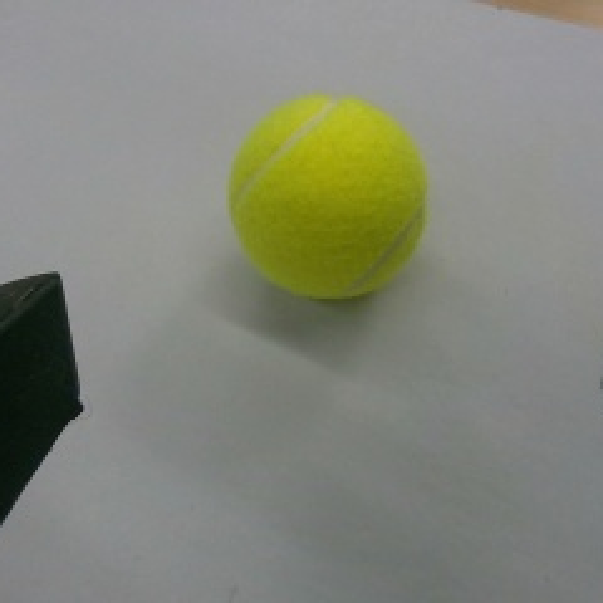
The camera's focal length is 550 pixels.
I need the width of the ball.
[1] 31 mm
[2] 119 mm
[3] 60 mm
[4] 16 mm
[3] 60 mm
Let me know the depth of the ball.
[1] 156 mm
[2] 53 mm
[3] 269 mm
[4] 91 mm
[1] 156 mm
